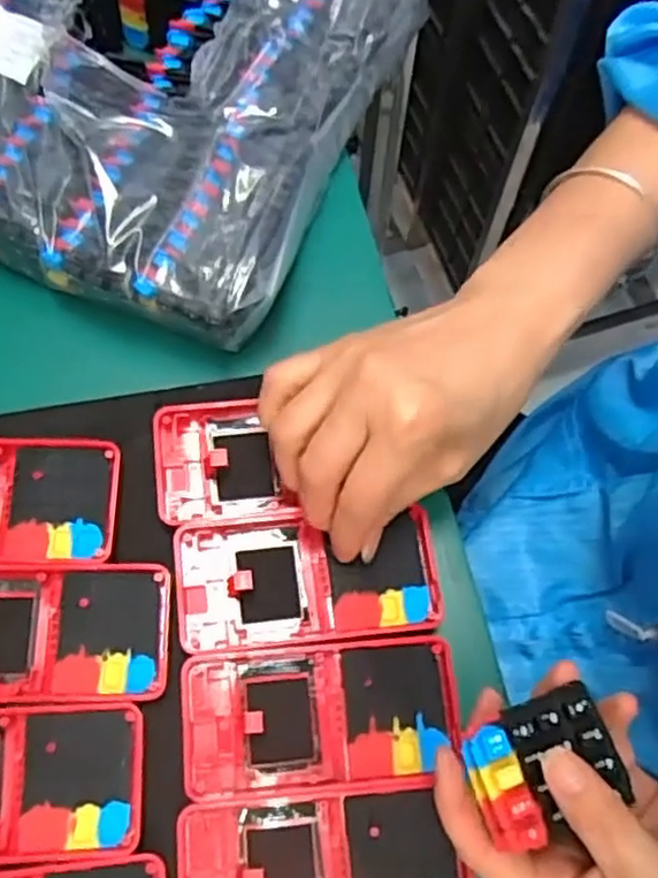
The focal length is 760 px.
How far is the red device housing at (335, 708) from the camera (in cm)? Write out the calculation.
Edges: (182, 730), (459, 707)
Physical span ≈ 12.5 cm
Span in pixels = sqrt((459 - 182)^2 + (730 - 707)^2) = 278 px
Depth = focal length * physical span / span in pixels = 760 * 12.5 / 278 = 34.2 cm
